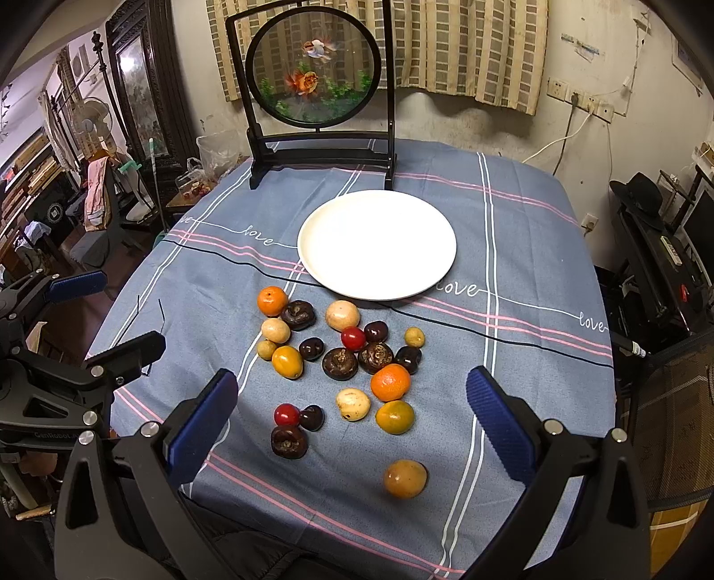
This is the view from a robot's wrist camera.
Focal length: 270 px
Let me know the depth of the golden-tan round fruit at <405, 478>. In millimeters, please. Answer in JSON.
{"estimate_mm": 231}
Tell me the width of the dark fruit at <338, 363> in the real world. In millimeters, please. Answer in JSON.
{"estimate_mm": 43}
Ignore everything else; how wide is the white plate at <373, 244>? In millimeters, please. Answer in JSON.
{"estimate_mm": 258}
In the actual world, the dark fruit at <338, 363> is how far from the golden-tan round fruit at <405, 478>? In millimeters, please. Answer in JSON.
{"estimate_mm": 159}
